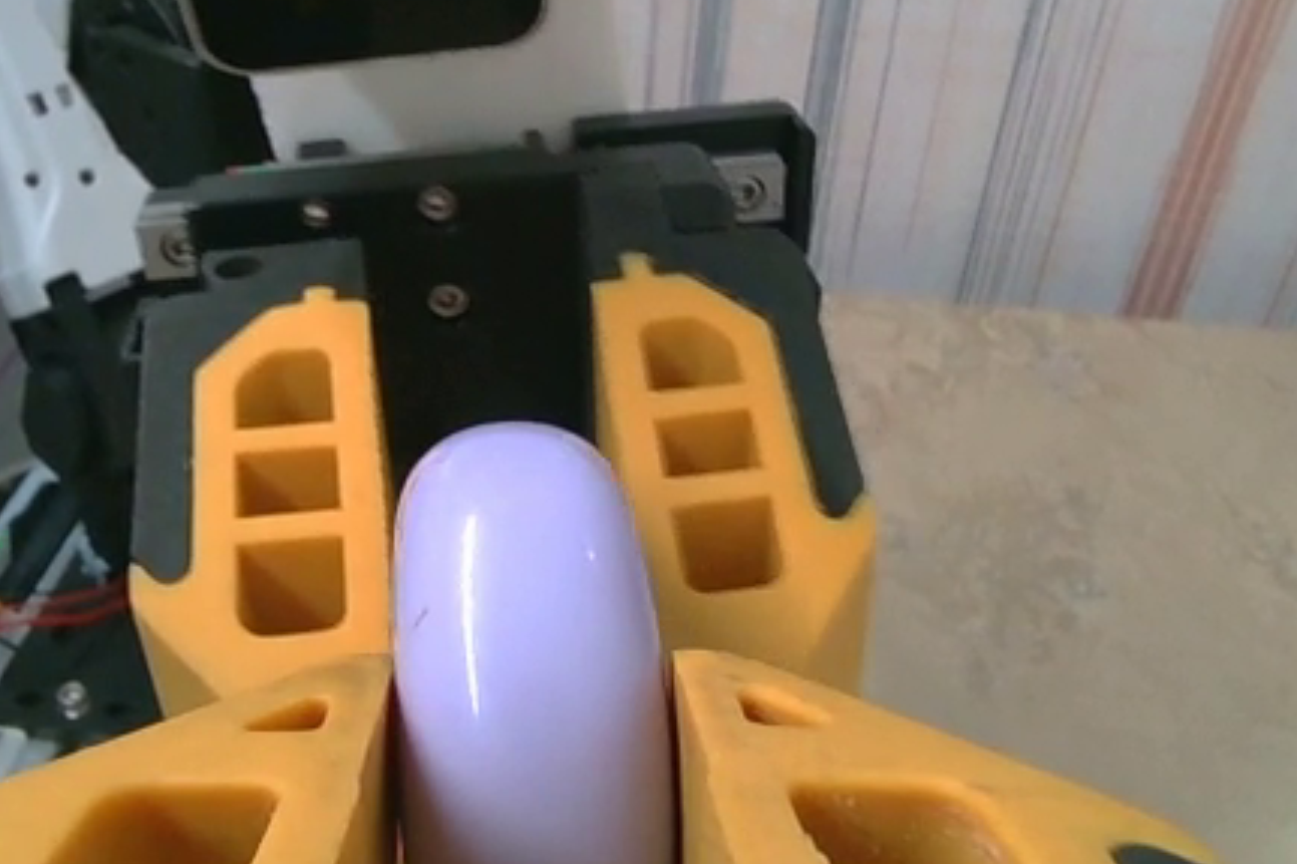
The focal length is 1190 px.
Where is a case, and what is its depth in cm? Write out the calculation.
Position in the image: (534, 711)
Endpoints: (398, 721), (669, 713)
Size in pixels = √((669 - 398)² + (721 - 713)²) = 271 px
True size ≈ 1.9 cm
Depth = focal length × true size / size in pixels = 1190 × 1.9 / 271 = 8.3 cm
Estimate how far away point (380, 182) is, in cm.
15.7
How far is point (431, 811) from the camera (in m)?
0.08
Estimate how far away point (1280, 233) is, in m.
0.72
